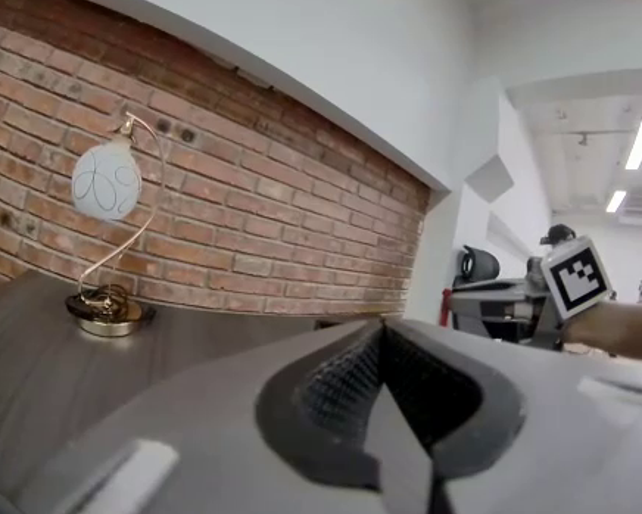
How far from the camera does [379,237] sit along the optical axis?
3.010ft

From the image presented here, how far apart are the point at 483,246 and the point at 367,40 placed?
47.76 inches

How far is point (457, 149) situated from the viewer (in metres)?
0.892

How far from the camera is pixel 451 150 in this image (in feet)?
2.865

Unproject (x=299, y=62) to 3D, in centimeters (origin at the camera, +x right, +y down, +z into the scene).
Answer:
(-8.5, -50.9, 46.3)

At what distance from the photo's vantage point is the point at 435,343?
0.082 m

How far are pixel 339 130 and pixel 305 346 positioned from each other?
2.606ft

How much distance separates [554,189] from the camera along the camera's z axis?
2574 mm

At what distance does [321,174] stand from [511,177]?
3.382 feet

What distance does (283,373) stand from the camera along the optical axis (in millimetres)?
75

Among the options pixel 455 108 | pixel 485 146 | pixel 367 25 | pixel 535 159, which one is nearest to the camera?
pixel 367 25

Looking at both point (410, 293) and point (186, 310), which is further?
point (410, 293)

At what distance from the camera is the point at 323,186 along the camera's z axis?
74.1cm

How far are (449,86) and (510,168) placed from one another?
554 millimetres

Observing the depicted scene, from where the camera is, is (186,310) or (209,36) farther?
(186,310)

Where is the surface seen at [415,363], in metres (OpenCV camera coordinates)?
(0.038, 0.046, 0.086)

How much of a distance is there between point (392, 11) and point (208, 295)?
1.238 m

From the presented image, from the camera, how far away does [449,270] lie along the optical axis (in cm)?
92.3

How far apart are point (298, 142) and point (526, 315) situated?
0.719m

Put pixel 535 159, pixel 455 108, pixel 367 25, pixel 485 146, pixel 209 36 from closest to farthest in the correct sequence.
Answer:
pixel 209 36, pixel 367 25, pixel 485 146, pixel 455 108, pixel 535 159

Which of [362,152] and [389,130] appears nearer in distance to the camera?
[389,130]

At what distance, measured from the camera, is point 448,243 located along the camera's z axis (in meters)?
0.922

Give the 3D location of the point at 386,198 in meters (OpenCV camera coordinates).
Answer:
(0.277, -0.250, 0.895)
